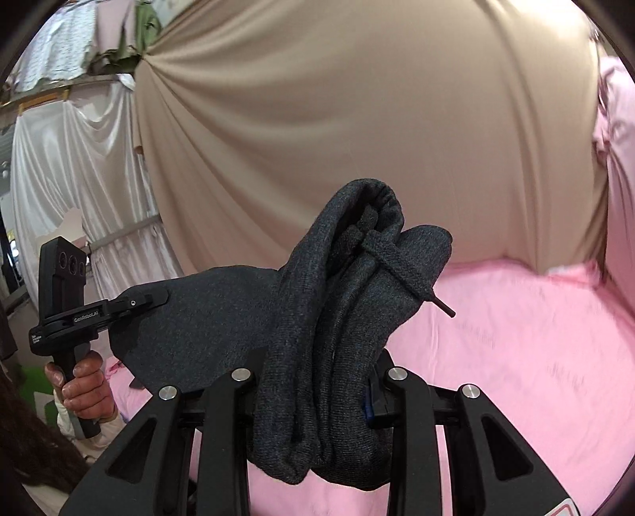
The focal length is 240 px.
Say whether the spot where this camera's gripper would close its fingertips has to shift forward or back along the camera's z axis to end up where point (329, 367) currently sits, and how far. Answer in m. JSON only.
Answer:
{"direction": "back", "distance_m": 0.047}

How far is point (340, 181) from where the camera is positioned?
0.543 metres

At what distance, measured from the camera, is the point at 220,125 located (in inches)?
21.24

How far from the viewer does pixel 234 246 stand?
81.5 cm

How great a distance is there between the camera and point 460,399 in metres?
0.062

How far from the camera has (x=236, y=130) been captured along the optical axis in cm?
53.6

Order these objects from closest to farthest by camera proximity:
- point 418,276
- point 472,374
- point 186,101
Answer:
point 418,276 → point 472,374 → point 186,101

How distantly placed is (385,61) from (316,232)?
1.559 ft

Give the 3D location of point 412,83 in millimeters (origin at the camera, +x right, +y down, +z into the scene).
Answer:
(182, -355, 356)

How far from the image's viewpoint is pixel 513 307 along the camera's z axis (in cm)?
40.5

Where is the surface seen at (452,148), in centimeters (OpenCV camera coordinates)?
(27.8, -24.2, 41.4)

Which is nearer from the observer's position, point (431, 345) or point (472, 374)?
point (472, 374)

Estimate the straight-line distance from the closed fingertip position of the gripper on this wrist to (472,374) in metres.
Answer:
0.366

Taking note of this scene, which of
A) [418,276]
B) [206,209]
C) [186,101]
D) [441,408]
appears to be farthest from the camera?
[206,209]

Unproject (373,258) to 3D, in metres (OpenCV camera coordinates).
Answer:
(0.022, -0.002, 0.100)

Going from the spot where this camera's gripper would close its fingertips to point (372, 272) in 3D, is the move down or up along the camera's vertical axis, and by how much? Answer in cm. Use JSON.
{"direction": "up", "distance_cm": 3.3}

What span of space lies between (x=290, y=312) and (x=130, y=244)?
118.5cm

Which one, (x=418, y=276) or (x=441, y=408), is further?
(x=418, y=276)

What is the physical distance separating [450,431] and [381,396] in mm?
30

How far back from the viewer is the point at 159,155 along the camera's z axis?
2.246ft

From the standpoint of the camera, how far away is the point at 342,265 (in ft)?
0.338

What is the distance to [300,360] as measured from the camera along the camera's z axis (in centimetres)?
7.9

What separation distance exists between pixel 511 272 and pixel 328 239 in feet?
2.064

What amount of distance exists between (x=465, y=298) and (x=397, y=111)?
441 mm

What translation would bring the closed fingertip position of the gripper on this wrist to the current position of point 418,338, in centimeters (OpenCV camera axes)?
(20.3, 11.8, 33.4)

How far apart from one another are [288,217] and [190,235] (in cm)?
47.0

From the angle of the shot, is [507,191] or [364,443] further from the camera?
[507,191]
